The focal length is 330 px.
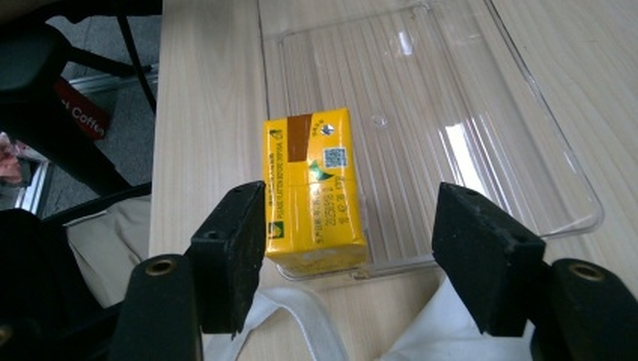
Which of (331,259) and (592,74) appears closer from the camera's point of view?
(331,259)

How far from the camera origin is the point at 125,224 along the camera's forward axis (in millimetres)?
373

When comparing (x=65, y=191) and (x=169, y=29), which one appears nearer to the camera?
(x=169, y=29)

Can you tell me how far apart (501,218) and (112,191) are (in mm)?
611

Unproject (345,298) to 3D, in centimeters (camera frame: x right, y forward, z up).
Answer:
(1.9, 22.2, -8.0)

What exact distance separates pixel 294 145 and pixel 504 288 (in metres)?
0.099

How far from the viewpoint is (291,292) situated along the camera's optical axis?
7.56 inches

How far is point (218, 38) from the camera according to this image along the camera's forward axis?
34.3 cm

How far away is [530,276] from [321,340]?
4.84 inches

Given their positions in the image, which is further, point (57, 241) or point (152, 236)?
point (57, 241)

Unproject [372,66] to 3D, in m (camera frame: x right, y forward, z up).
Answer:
(0.050, 0.298, 0.105)

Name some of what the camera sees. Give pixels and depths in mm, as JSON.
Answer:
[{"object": "tray", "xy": [468, 113], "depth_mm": 264}, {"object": "carton", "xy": [312, 190], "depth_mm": 135}]

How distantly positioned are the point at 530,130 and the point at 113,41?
1521mm

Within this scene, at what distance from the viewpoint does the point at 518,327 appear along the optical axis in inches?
2.81

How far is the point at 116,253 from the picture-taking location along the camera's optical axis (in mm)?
358

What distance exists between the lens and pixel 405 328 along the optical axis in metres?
0.209

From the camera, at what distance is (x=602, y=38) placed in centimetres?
27.4

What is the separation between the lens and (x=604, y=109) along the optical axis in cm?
24.9
